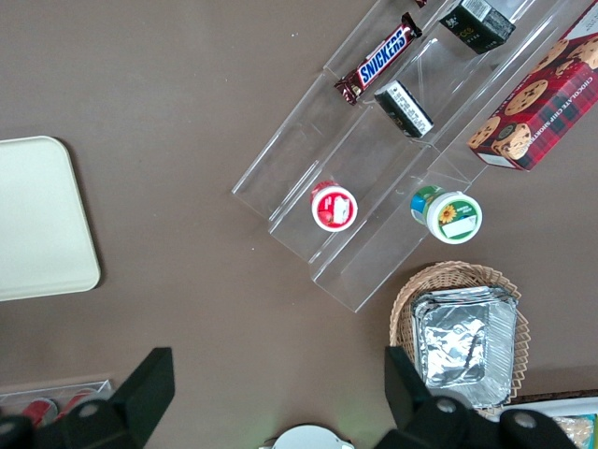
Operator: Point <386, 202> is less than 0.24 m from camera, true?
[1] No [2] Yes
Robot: 1
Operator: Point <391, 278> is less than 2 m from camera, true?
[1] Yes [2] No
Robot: 1
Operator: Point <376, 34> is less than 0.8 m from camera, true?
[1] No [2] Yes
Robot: 2
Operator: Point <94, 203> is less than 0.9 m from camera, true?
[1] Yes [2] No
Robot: 1
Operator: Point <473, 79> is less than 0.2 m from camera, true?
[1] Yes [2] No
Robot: 2
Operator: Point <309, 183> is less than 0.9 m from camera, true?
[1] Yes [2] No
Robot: 1
